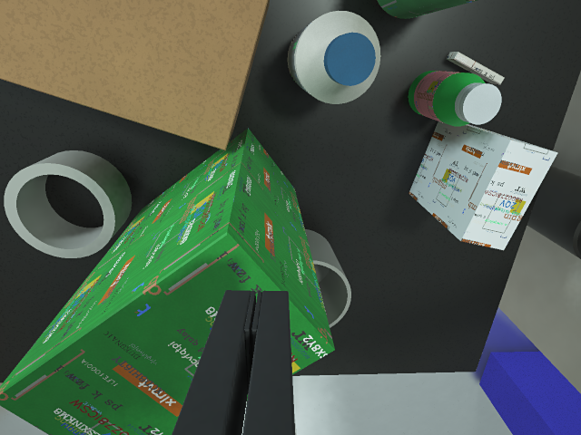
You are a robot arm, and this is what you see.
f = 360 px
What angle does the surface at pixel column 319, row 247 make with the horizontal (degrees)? 87 degrees
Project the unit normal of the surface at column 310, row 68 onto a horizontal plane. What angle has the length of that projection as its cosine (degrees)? 34 degrees
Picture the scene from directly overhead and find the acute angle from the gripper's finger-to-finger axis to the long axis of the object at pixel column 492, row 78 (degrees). 24 degrees
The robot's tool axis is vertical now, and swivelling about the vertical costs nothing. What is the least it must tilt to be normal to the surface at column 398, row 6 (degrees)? 90 degrees
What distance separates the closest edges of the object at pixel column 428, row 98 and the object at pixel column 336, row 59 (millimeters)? 65 millimeters
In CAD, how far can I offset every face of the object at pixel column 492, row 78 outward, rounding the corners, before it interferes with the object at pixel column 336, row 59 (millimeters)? 93 millimeters
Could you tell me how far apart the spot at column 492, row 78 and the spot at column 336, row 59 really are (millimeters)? 210 millimeters
